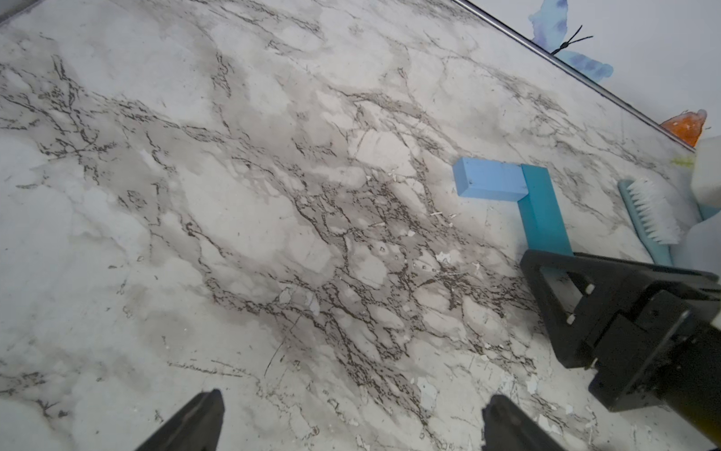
> Does the camera see point (606,437) from a shorter distance than point (7,329)? (Y/N)
N.
> Of point (53,88) and point (691,310), which one is farther from the camera?
Point (53,88).
> Find the depth of point (349,322).
Around 19.2 cm.
> Does point (613,429) or point (575,249) sit farther from the camera?
Point (575,249).
> Tell me the distance between point (691,310) and point (349,322).
Around 16.5 cm.
> Straight-line distance, point (606,437) to point (575,249)?
Around 13.6 cm.
